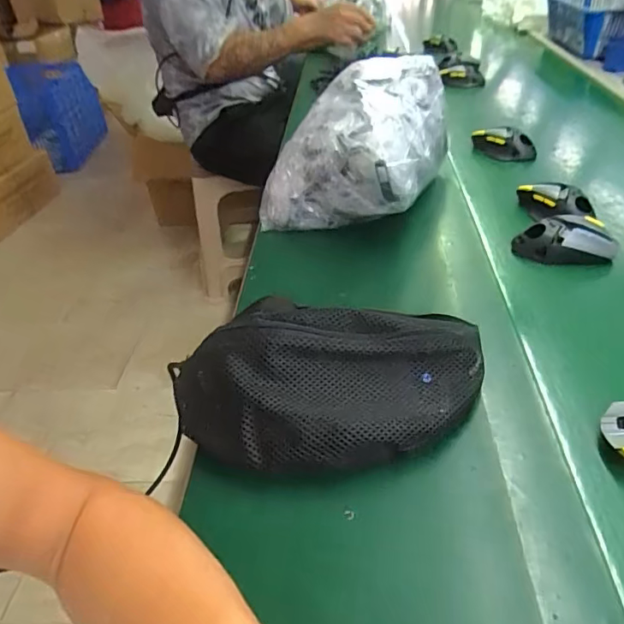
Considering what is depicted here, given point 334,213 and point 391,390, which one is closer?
point 391,390

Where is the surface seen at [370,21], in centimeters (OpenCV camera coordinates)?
(13.5, -67.1, 110.7)

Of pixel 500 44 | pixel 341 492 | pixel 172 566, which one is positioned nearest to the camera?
pixel 172 566

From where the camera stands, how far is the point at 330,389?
0.40m

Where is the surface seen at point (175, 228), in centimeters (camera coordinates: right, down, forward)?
(-50.8, -31.5, 189.6)

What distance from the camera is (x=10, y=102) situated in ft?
6.71

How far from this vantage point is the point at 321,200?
62.9cm

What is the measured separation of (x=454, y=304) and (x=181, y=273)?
1.38 meters

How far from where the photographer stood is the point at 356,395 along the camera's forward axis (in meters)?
0.40

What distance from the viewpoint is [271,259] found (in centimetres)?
69.6

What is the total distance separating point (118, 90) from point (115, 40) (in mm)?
202

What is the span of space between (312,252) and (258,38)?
0.74m

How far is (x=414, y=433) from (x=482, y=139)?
60.3 centimetres

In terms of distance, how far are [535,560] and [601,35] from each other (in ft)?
4.00

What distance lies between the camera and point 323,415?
39.0cm

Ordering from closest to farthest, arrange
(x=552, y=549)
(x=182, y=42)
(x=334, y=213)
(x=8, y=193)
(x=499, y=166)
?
(x=552, y=549)
(x=334, y=213)
(x=499, y=166)
(x=182, y=42)
(x=8, y=193)

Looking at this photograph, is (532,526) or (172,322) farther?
(172,322)

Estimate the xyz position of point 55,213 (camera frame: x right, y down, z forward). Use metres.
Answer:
(-1.080, -0.420, 2.168)

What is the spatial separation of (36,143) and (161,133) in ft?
2.89

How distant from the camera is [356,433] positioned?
0.39 m

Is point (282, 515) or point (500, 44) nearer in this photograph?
point (282, 515)

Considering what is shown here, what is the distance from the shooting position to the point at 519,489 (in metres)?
0.36

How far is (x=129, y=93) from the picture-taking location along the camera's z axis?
1.64m
